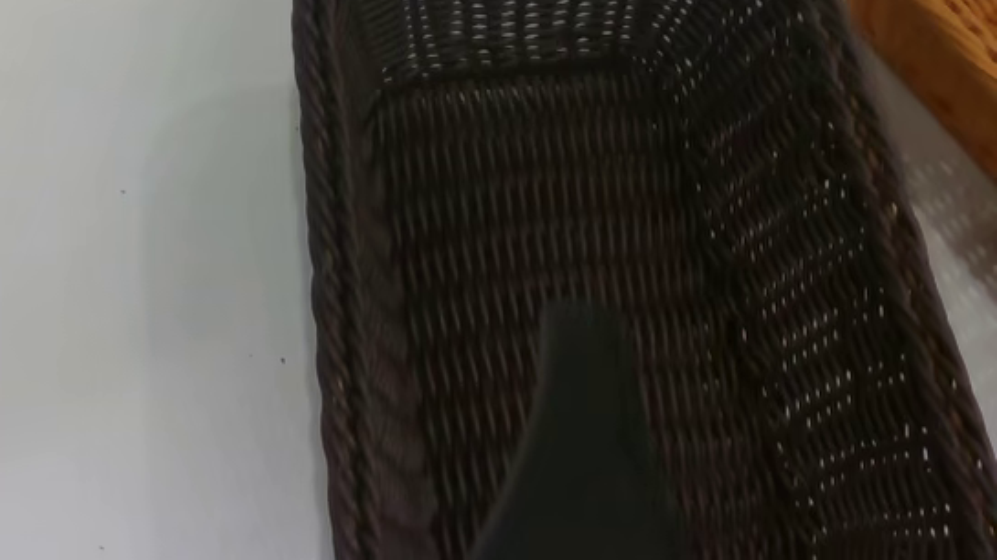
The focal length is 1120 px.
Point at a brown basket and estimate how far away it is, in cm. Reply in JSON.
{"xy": [580, 88], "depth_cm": 51.3}
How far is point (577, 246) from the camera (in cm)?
47.4
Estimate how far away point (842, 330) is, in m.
0.40
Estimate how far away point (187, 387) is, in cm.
45.9
